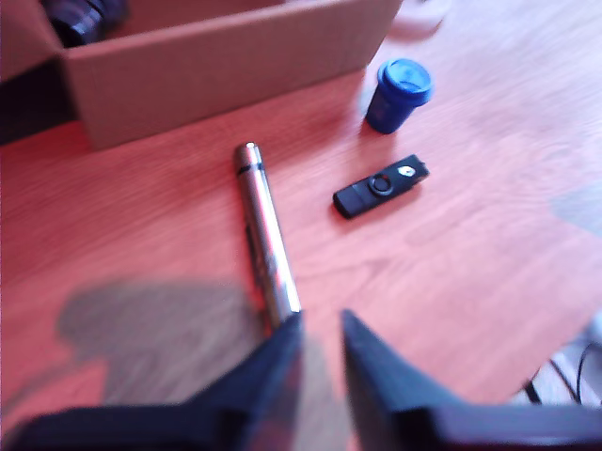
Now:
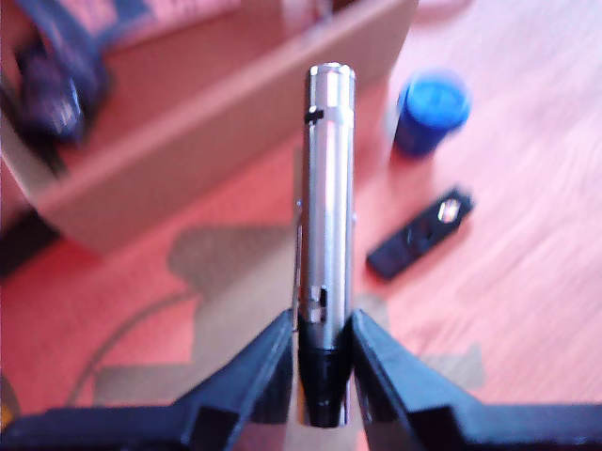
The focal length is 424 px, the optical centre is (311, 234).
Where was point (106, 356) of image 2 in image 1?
[80, 235]
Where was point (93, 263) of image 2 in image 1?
[81, 155]
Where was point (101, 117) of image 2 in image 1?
[110, 39]
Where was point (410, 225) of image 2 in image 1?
[374, 176]
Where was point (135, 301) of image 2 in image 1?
[117, 193]
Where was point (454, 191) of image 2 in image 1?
[412, 157]
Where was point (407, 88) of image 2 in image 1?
[386, 63]
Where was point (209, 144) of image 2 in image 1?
[218, 60]
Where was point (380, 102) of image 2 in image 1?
[358, 85]
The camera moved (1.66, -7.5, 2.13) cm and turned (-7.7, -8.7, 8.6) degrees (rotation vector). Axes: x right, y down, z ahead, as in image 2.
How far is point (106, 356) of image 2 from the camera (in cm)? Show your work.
In image 1: (80, 235)
Lens distortion: small
Without the rotation = (80, 235) rotated by (7.7, 8.7, -8.6) degrees = (155, 208)
Shift in y = 208 - 356 = -148 px
Pixels from centre = 208 - 234 = -26 px
Depth = (focal length · move down - pixels from centre · move ahead) / shift = (424 · (-7.5) - (-26) · 2.13) / (-148) = (-3180 - (-55.38)) / (-148) = -3124.62 / (-148) = 21.1 cm
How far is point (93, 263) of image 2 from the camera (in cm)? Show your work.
In image 1: (81, 155)
Lens distortion: small
Without the rotation = (81, 155) rotated by (7.7, 8.7, -8.6) degrees = (141, 132)
Shift in y = 132 - 263 = -131 px
Pixels from centre = 132 - 234 = -102 px
Depth = (focal length · move down - pixels from centre · move ahead) / shift = (424 · (-7.5) - (-102) · 2.13) / (-131) = (-3180 - (-217.26)) / (-131) = -2962.74 / (-131) = 22.6 cm
